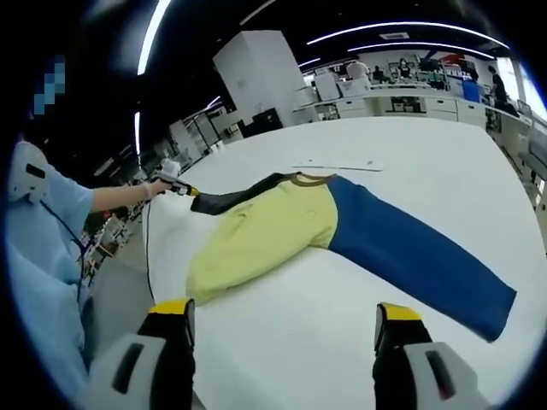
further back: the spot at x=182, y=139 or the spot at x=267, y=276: The spot at x=182, y=139
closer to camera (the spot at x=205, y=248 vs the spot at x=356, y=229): The spot at x=356, y=229
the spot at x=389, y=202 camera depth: 12.0 inches
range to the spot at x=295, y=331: 7.9 inches
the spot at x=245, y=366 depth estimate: 7.0 inches
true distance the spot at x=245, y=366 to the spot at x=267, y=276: 6.0 inches
